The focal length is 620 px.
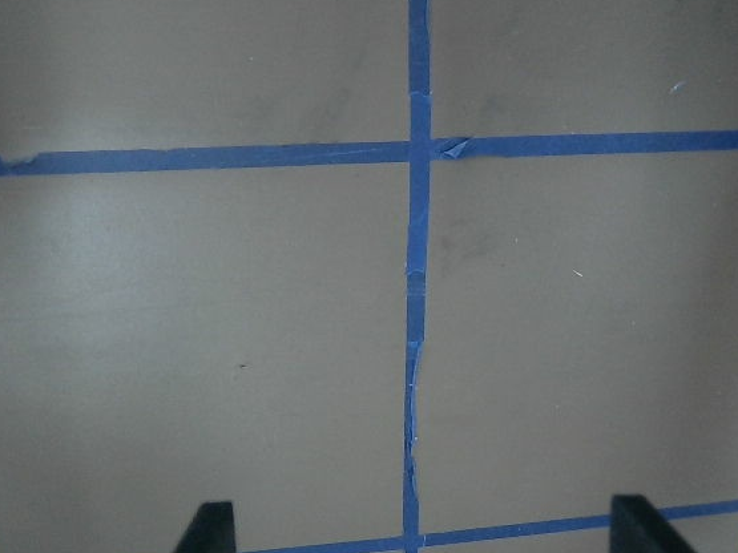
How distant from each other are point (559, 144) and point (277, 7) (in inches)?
5.76

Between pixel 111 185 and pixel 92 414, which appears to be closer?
pixel 111 185

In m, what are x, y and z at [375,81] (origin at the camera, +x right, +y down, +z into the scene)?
(0.003, -0.089, 0.283)

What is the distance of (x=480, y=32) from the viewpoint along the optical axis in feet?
0.924

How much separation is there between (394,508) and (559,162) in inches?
8.60

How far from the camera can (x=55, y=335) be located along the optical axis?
304 millimetres

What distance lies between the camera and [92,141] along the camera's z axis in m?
0.276

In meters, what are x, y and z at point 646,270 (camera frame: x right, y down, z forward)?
(0.150, -0.003, 0.333)

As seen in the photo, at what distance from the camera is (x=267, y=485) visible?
0.349 metres

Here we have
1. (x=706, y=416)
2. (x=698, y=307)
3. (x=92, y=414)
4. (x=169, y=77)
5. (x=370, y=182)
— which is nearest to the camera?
(x=169, y=77)

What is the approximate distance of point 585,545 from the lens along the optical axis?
1.294ft

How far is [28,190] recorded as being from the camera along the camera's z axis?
0.280 m

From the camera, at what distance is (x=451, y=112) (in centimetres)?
29.2

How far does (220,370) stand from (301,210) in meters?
0.095

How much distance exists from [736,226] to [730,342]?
0.071m

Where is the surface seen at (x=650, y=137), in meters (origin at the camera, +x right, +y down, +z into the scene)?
(0.140, -0.069, 0.308)

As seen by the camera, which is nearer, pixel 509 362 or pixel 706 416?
pixel 509 362

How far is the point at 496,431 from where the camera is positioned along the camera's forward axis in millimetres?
356

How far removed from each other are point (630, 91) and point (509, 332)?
0.443ft

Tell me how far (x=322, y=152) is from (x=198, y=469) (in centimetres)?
18.7

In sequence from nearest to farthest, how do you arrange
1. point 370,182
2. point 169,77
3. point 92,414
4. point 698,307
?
point 169,77 → point 370,182 → point 92,414 → point 698,307

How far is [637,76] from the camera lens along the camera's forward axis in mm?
297

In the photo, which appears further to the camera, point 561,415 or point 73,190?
point 561,415
